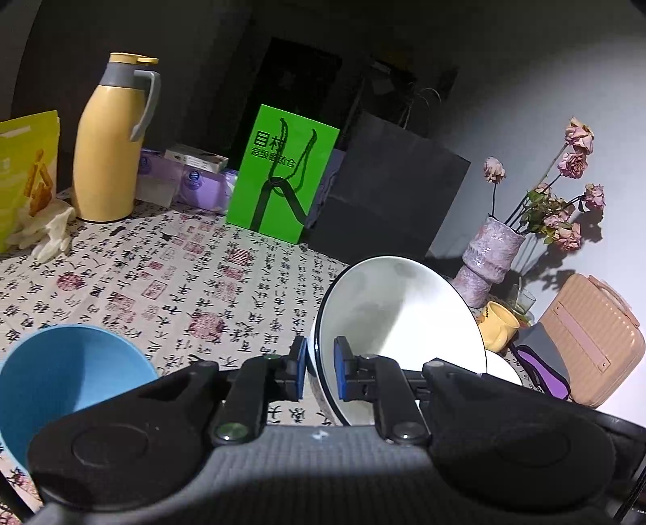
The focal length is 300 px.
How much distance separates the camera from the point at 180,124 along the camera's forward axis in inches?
94.79

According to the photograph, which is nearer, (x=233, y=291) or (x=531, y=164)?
(x=233, y=291)

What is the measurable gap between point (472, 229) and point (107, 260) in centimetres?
154.3

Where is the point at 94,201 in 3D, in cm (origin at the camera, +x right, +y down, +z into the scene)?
(-43.0, -12.9, 44.3)

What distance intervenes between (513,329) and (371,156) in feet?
1.659

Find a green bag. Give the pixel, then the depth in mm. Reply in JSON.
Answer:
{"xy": [282, 173], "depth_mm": 638}

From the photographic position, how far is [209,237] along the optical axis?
0.591 meters

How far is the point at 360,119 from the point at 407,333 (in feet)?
1.778

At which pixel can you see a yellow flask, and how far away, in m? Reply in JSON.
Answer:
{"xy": [108, 149], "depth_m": 0.410}

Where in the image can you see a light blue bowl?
[68,371]

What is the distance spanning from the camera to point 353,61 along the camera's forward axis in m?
3.717

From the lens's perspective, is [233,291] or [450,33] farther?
[450,33]

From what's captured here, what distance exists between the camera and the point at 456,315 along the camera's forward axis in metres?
0.194

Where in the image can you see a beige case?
(589, 339)

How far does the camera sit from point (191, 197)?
670 millimetres

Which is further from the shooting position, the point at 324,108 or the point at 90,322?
the point at 324,108

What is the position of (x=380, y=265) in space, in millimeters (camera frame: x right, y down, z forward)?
(37, -3, 187)

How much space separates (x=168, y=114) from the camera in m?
2.335

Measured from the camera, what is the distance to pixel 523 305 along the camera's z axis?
75.5 cm

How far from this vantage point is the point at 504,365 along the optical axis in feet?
1.505

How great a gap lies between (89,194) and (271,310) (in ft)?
1.366
